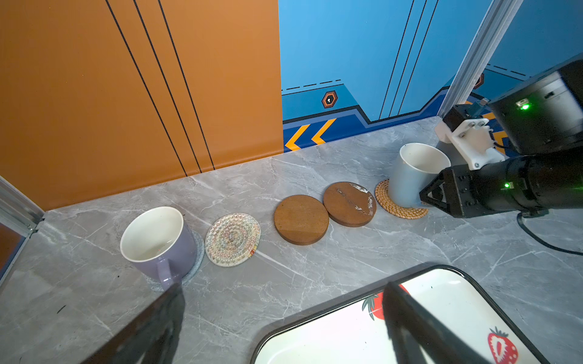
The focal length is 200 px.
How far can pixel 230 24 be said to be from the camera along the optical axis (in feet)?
1.249

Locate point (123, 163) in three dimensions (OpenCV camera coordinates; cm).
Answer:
(-37.4, -3.3, 47.3)

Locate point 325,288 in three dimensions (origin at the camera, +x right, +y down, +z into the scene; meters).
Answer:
(0.066, 0.165, 0.328)

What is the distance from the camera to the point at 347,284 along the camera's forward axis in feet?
1.089

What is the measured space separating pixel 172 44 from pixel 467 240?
2.094 feet

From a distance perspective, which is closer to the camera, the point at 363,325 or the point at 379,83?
the point at 363,325

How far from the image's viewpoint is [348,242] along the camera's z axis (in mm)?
382

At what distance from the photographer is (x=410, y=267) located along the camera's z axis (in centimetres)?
34.7

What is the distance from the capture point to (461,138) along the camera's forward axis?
0.292 metres

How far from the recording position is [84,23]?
318mm

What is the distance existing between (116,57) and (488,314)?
699 millimetres

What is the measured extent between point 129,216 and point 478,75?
3.277 ft

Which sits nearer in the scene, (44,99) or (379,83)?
(44,99)

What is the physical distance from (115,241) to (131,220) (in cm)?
4.7

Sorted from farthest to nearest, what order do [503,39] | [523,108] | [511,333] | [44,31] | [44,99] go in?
[503,39] → [44,99] → [44,31] → [511,333] → [523,108]

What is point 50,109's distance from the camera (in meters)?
0.370

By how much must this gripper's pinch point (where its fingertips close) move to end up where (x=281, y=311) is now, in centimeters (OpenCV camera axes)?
(-0.4, 13.7, 21.4)

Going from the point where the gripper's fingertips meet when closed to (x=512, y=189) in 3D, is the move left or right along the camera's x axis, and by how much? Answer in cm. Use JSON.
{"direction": "right", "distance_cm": 25.2}

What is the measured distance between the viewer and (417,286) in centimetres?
31.9

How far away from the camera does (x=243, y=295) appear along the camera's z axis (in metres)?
0.324

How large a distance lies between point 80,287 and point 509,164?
2.087 feet

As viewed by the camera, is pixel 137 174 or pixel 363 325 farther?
pixel 137 174

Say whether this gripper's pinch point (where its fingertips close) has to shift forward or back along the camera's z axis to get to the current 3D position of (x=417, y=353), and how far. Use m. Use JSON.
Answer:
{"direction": "back", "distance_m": 0.017}

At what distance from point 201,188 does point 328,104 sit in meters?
0.388

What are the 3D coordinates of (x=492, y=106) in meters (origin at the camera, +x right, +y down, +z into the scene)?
(0.213, -0.069, 0.209)

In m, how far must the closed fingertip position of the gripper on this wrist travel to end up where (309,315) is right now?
0.255

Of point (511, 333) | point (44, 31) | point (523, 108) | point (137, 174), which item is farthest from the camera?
point (137, 174)
